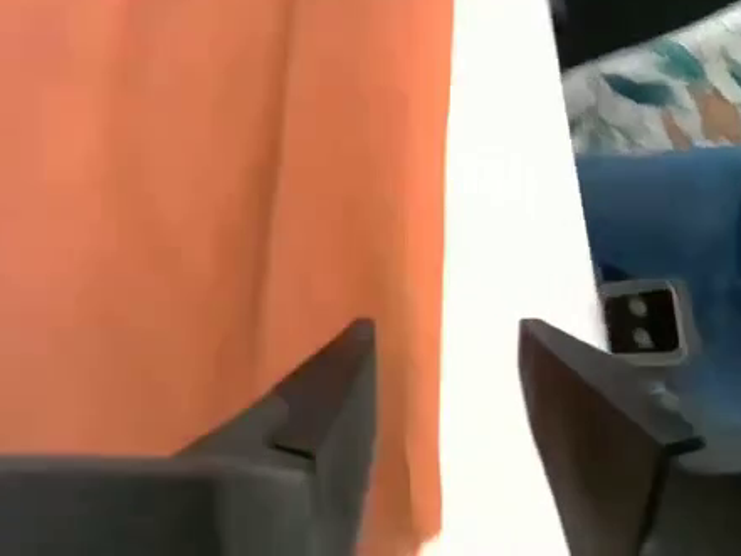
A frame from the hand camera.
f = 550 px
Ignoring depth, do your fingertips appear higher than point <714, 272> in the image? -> no
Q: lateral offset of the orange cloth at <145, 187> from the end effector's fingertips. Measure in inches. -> left by 3.1
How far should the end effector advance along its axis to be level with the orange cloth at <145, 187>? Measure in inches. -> 1.9
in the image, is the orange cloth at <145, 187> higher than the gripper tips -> yes
